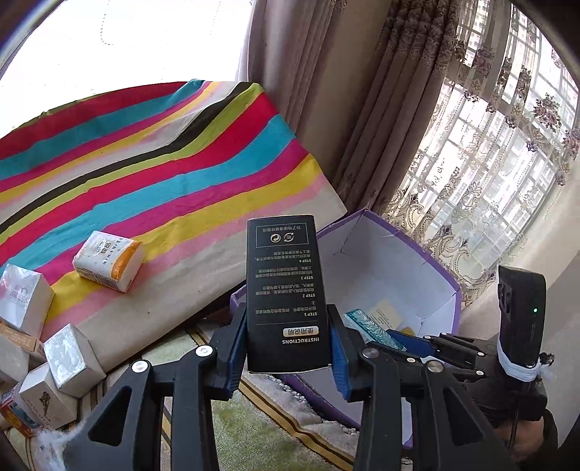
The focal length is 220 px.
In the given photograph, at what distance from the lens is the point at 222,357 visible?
2.97 inches

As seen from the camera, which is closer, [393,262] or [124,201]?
[124,201]

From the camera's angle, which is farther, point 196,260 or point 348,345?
point 196,260

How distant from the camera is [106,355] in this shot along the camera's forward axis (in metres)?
0.128

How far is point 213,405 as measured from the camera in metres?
0.113

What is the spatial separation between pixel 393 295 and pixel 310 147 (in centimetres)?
63.7

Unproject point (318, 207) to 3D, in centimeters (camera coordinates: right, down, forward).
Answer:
(5.2, -7.1, 35.6)

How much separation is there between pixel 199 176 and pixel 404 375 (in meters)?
0.377

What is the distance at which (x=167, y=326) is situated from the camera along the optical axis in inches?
6.71

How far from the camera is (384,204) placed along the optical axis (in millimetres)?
929

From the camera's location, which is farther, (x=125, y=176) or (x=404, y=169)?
(x=404, y=169)

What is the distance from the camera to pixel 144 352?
0.151 metres

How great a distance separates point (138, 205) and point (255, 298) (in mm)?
262

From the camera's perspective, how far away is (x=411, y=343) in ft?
0.572

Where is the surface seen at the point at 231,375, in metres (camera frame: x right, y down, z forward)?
(-0.020, 0.045, 0.071)

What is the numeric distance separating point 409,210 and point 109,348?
1169 millimetres

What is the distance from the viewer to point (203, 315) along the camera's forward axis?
199mm

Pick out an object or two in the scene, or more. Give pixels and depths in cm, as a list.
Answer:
- black carton (286,290): 10.6 cm
- striped cloth (181,174): 33.6 cm
- tissue pack (108,265): 15.8 cm
